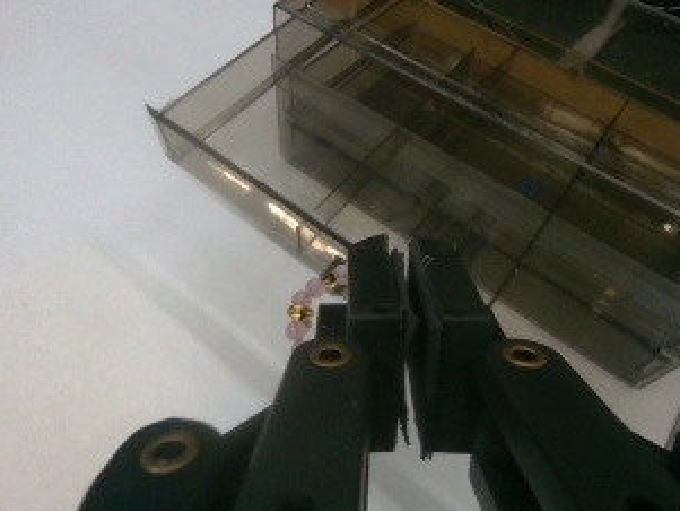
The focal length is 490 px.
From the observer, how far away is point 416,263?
0.10 metres

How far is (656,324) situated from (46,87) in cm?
38.6

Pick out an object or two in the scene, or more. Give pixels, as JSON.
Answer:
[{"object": "bead string", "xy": [301, 308]}]

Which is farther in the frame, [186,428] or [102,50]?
[102,50]

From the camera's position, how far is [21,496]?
20.5 centimetres

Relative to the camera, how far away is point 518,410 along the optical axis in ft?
0.20

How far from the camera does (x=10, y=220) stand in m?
0.28

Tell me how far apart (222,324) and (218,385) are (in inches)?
1.24

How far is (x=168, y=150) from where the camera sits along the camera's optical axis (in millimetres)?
213

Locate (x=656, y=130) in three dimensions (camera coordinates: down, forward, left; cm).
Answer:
(-7.2, 27.6, -18.2)

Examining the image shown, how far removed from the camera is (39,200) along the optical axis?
0.936 ft

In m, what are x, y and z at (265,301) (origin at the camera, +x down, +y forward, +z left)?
(0.024, 0.258, 0.039)

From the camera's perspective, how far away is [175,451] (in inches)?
2.39

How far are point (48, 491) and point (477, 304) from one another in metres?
0.21

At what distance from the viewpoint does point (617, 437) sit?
0.182 feet

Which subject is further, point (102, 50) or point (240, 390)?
point (102, 50)

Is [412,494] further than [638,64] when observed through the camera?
No
